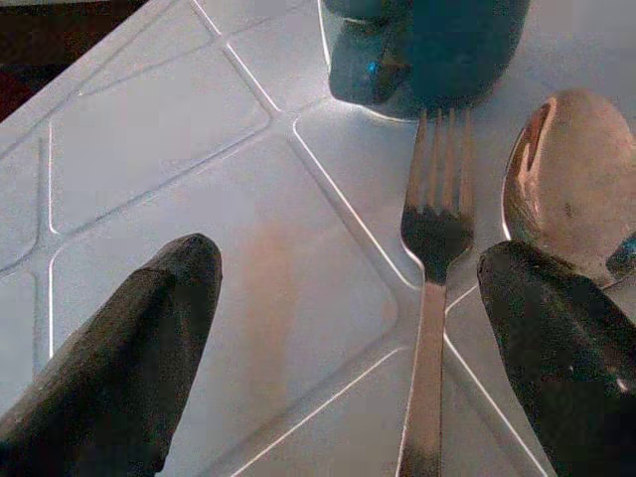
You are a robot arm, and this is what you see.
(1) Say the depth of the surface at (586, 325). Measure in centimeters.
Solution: 6.5 cm.
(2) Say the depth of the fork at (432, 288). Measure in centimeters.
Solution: 11.2 cm.
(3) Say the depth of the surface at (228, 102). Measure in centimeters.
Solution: 19.1 cm.
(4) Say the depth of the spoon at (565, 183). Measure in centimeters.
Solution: 11.3 cm.
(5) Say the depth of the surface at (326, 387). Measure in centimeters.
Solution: 10.2 cm.
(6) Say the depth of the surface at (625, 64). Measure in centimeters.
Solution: 16.7 cm.
